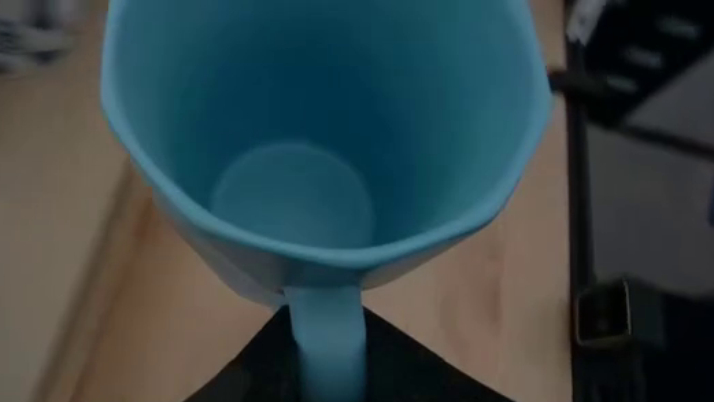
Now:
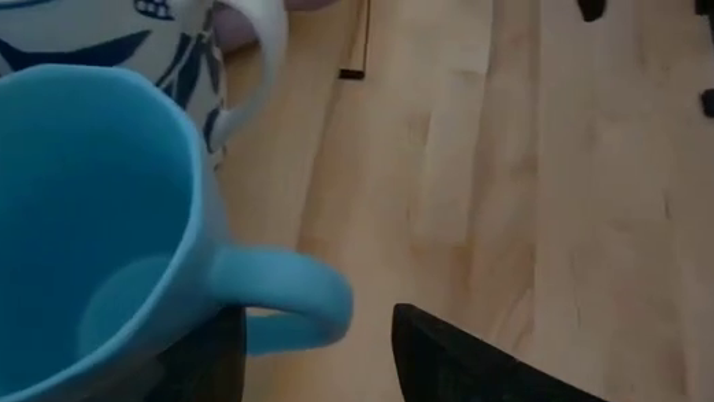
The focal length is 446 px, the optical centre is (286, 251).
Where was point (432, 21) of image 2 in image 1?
out of view
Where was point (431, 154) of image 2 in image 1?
hidden
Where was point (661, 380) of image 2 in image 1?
[480, 312]
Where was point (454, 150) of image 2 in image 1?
hidden
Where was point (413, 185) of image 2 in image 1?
hidden
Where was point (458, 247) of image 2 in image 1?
hidden
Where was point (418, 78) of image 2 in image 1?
hidden
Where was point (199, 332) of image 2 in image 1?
on the gripper
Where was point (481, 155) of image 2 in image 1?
hidden
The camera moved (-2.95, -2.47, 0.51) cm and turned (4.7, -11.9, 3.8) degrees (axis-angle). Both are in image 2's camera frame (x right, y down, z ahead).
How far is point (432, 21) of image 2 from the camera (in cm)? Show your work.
Same point in image 1: out of view, so can't triangulate
Depth by eye ≈ 46.2 cm
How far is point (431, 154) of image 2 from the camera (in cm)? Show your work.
Same point in image 1: hidden, so can't triangulate
Depth by eye ≈ 38.4 cm
